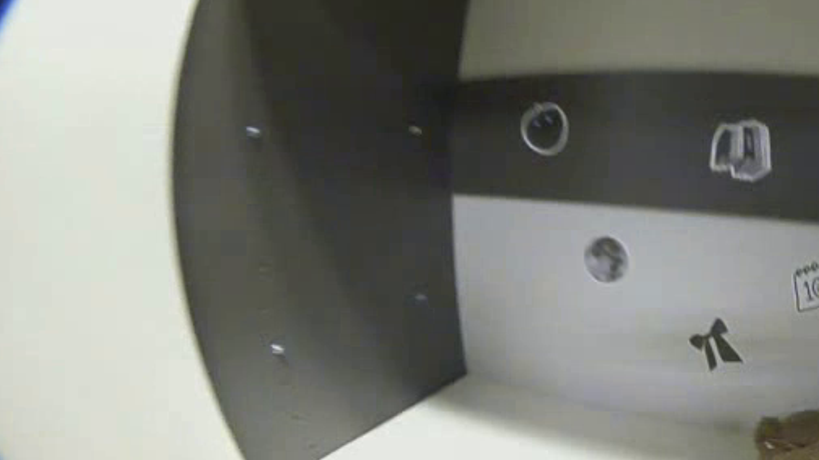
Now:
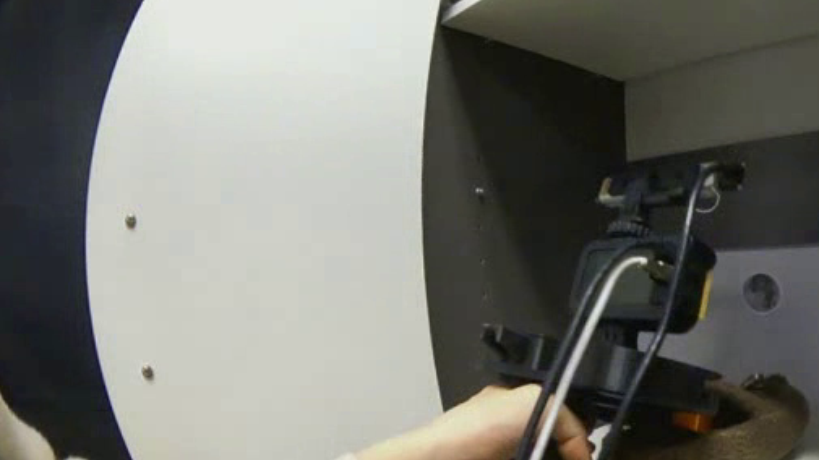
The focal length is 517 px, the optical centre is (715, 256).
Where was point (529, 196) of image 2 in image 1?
[329, 136]
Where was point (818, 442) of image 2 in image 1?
[662, 440]
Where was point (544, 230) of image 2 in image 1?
[346, 179]
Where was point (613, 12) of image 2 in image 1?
out of view
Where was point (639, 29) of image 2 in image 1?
out of view
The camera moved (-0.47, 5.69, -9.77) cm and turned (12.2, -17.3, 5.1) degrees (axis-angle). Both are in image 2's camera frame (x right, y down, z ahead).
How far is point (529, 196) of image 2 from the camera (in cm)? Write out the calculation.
In image 1: (329, 136)
Lens distortion: too large to triangulate
Depth ≈ 46.1 cm
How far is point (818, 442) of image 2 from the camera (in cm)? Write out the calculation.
In image 1: (662, 440)
Lens distortion: too large to triangulate
Depth ≈ 45.6 cm
